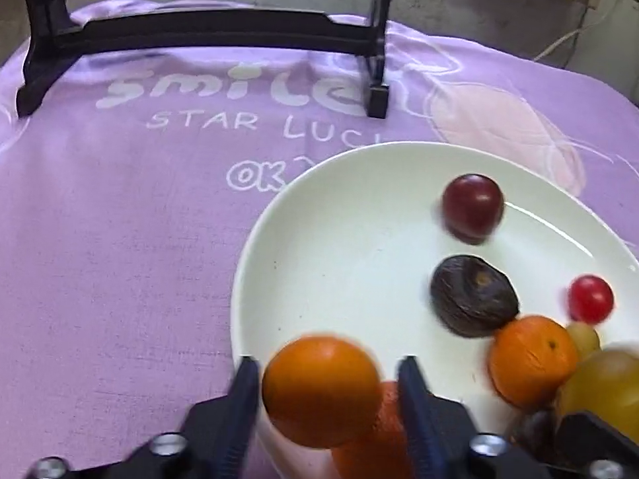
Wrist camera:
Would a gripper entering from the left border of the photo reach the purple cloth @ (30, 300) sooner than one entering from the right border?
yes

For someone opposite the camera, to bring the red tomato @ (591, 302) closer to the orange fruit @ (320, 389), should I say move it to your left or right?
right

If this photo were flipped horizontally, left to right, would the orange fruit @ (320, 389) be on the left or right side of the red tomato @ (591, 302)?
right

